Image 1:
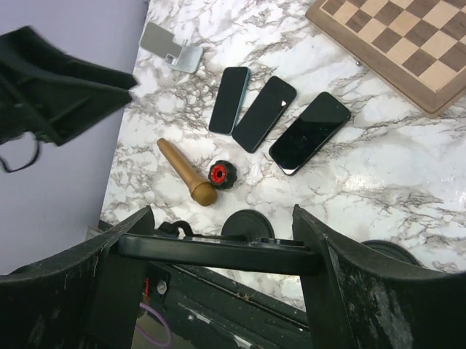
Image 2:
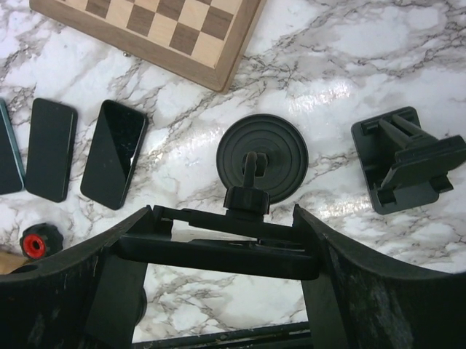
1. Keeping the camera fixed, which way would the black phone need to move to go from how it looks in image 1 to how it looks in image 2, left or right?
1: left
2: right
1
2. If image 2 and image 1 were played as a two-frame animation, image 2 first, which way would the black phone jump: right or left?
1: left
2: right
2
